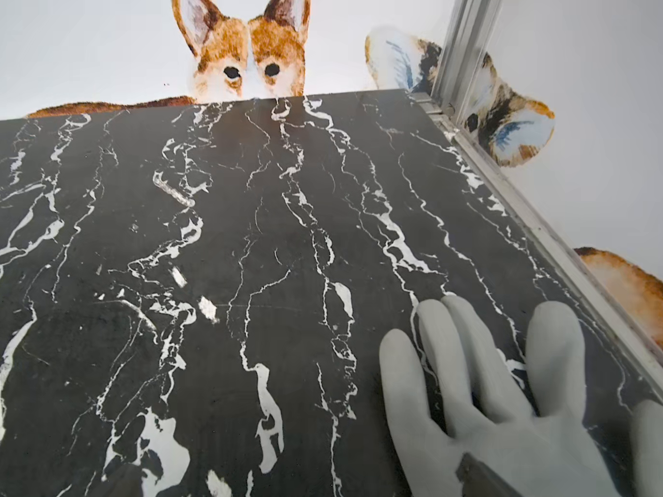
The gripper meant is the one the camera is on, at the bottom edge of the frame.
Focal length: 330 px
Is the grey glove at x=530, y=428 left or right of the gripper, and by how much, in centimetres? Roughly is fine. Right: 10cm.
